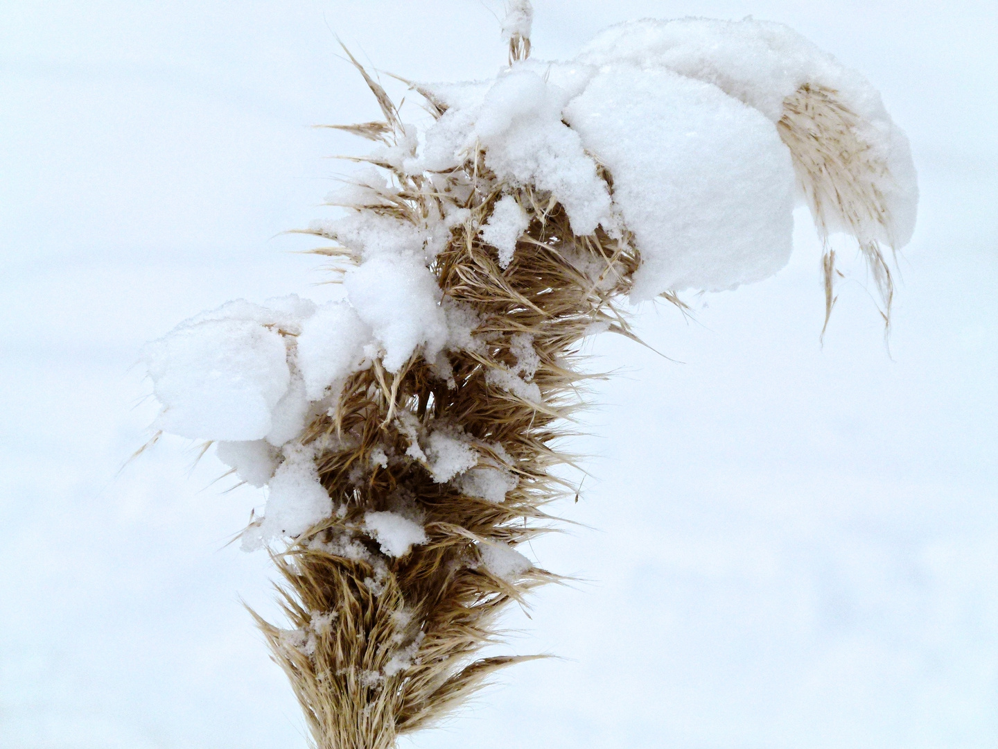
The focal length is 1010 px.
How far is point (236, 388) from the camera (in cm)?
22.1
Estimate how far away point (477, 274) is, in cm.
23.2
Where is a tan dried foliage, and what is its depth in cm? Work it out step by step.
Pixel: (838, 181)
Endpoints: (809, 85), (884, 324)
Apparent size = √((884 - 809)² + (324 - 85)²) = 250 px
Physical size ≈ 6.3 cm
Distance = focal length · physical size / apparent size = 1010 · 6.3 / 250 = 25.5 cm
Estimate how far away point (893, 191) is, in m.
0.256
